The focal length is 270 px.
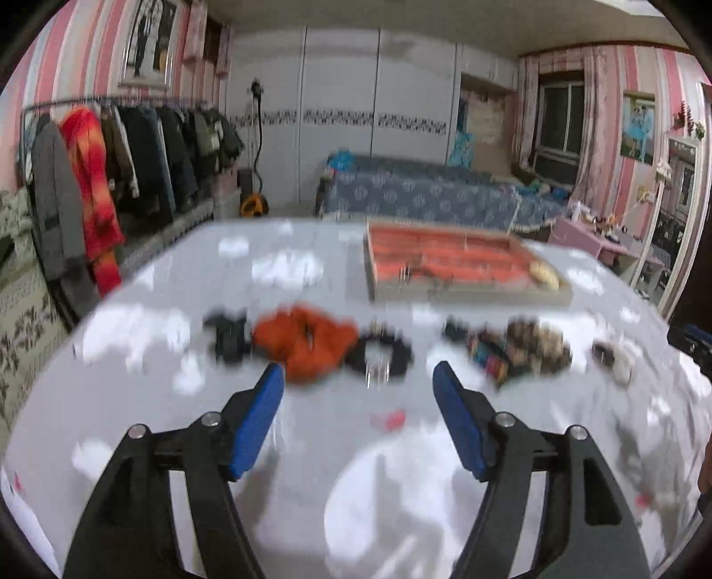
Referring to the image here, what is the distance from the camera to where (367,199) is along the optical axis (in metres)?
1.536

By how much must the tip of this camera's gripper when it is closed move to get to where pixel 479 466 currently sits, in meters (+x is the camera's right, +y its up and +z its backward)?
(0.034, -0.013, 0.072)

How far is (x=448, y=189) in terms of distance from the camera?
1.526 metres

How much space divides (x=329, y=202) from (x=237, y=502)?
1.542m

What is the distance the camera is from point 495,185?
8.418 feet

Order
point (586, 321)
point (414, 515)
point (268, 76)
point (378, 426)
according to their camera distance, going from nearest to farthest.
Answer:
point (414, 515), point (378, 426), point (586, 321), point (268, 76)

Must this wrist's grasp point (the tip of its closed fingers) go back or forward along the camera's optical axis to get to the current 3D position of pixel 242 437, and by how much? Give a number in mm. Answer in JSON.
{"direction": "back", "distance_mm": 63}

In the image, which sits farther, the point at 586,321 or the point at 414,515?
the point at 586,321

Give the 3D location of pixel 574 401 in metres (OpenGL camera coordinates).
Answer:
(0.226, -0.113, -0.200)

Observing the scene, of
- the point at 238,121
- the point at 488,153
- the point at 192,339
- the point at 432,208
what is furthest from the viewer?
the point at 488,153

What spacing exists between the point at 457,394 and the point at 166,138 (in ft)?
6.290

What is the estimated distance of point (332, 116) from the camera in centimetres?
290.6

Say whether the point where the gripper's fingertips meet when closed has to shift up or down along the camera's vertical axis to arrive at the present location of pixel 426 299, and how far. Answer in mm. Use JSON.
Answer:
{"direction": "up", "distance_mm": 26}

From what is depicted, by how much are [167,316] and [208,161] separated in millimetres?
2050

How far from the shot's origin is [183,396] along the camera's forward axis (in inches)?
7.70

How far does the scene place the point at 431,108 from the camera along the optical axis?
9.369ft

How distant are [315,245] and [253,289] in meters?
0.170

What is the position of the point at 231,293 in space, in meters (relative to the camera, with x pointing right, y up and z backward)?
(-0.166, -0.001, -0.339)

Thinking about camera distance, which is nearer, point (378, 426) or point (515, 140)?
point (378, 426)

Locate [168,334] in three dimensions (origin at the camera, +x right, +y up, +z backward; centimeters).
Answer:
(-21.6, -4.9, -25.8)

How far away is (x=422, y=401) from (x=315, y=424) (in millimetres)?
92

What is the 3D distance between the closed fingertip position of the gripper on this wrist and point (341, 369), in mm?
122

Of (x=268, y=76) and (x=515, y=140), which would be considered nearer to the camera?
(x=268, y=76)

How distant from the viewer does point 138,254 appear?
1.228 meters

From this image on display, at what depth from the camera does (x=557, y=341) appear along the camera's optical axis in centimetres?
24.6

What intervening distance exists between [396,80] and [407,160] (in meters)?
1.100

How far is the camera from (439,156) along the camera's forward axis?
10.525 feet
